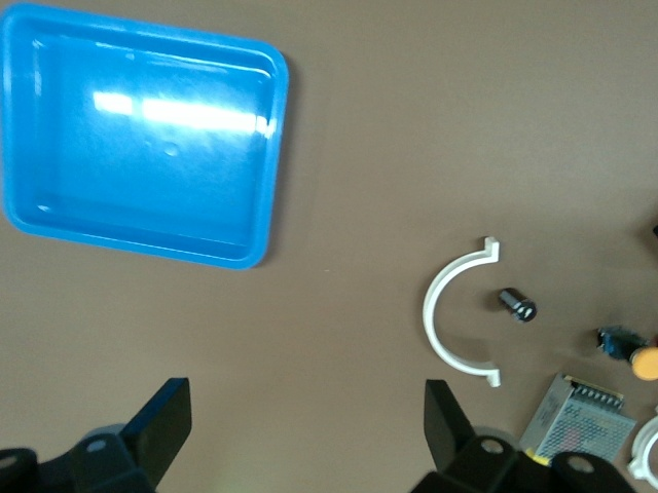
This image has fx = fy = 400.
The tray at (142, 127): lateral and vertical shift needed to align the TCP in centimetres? left: 22.4 and up: 18.5
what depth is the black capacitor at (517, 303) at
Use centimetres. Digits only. 47.2
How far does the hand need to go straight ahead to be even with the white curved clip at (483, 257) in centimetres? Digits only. 32.8
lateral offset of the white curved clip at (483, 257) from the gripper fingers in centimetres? right: 19.5
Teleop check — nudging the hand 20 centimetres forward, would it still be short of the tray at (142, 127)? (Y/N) Y
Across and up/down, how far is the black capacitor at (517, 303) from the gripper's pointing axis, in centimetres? right: 23.0 and down: 2.7
